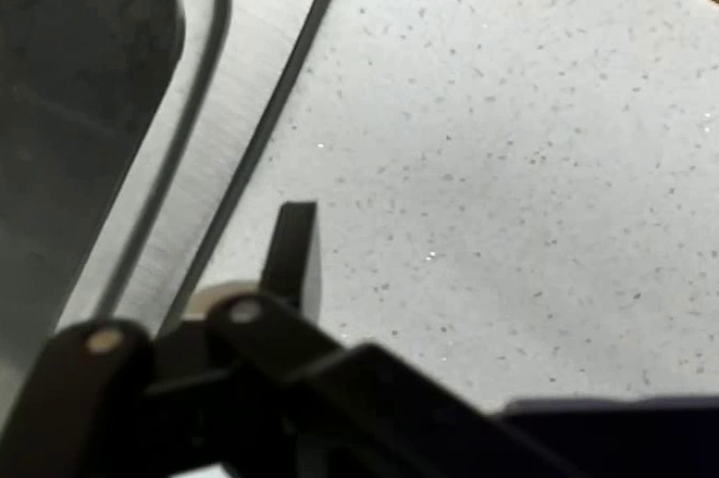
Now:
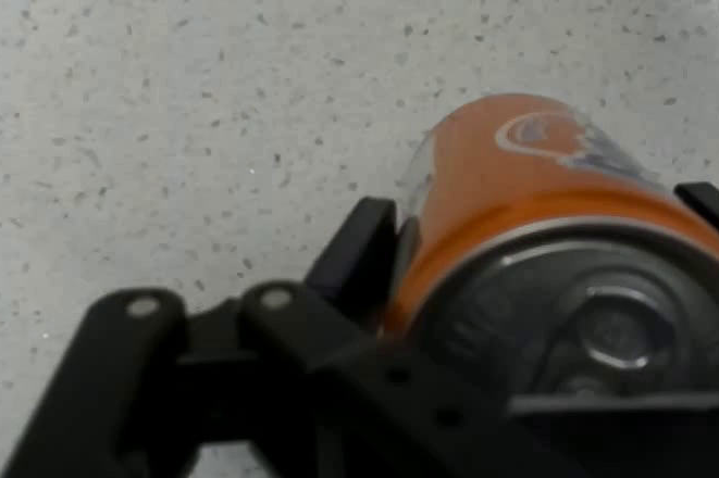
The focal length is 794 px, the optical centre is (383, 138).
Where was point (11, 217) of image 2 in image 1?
out of view
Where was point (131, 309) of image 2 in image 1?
on the gripper
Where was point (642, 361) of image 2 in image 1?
out of view
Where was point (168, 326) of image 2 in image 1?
on the gripper
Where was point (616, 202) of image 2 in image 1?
out of view
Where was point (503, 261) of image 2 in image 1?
out of view
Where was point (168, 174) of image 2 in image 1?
out of view
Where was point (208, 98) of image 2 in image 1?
out of view
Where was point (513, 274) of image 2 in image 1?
out of view
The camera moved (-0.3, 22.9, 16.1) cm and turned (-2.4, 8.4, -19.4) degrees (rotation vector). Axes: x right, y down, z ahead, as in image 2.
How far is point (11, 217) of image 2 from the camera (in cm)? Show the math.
Same point in image 1: out of view, so can't triangulate
Estimated depth ≈ 22.6 cm
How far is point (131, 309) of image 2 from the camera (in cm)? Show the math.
Same point in image 1: it moves with the camera, so can't triangulate
Estimated depth ≈ 11.5 cm
